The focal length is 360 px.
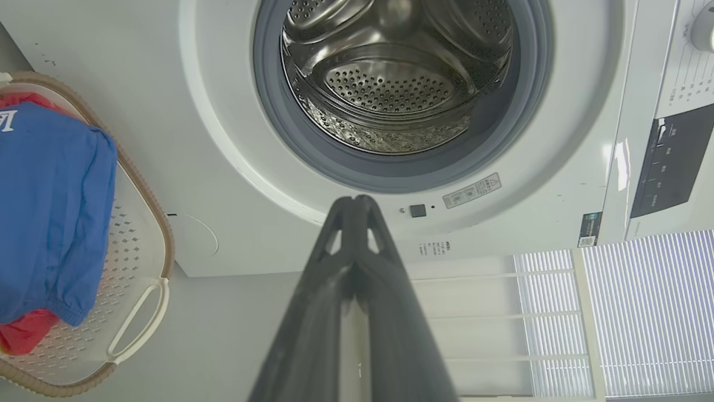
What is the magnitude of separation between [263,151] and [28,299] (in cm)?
31.6

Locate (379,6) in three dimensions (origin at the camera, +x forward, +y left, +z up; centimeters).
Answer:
(71.8, -4.4, 39.6)

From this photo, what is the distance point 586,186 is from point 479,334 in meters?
1.40

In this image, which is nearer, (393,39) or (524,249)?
(524,249)

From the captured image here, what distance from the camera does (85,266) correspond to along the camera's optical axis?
1.380 ft

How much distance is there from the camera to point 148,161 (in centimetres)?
53.1

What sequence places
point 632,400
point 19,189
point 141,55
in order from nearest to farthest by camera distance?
point 19,189 < point 141,55 < point 632,400

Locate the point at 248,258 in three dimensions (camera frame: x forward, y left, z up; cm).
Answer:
(64.7, 19.2, -10.2)

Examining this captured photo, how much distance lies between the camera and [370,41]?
2.495 ft

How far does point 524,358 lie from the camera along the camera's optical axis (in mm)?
1582

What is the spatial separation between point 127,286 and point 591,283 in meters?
1.66

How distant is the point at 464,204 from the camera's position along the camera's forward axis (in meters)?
0.53

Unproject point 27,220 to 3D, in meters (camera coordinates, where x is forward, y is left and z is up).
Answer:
(0.356, 0.332, -0.020)

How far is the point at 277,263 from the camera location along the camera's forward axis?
64.4cm

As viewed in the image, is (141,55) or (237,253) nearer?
(141,55)

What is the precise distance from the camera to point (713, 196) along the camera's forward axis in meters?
0.48

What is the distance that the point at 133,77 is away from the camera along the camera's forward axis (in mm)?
447

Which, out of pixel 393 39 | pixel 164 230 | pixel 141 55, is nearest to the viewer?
pixel 141 55

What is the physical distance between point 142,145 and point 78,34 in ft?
0.51

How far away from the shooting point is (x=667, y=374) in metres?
1.38

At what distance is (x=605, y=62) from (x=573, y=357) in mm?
1499

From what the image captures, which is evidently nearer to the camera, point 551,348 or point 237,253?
point 237,253

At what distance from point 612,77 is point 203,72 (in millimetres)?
478
